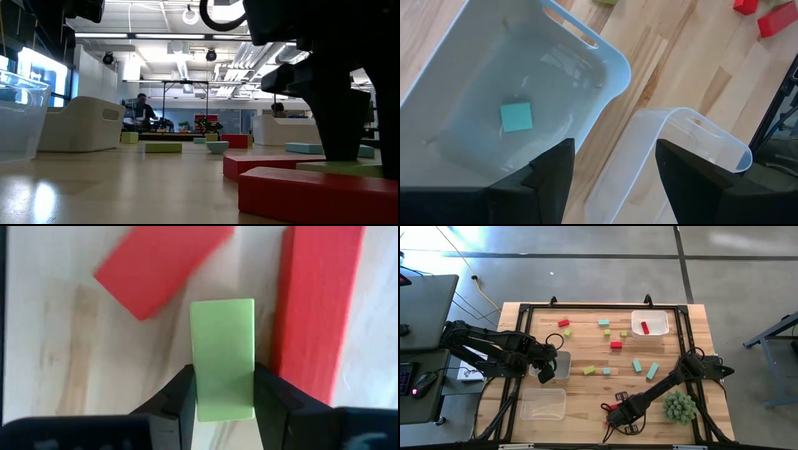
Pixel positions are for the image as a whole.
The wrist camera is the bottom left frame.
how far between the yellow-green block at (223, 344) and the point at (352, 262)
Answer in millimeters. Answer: The yellow-green block at (223, 344) and the point at (352, 262) are 62 mm apart.
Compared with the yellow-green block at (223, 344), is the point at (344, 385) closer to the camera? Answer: No
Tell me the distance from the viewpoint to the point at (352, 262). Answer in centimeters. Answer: Measured from the camera, the point at (352, 262) is 8.1 cm away.
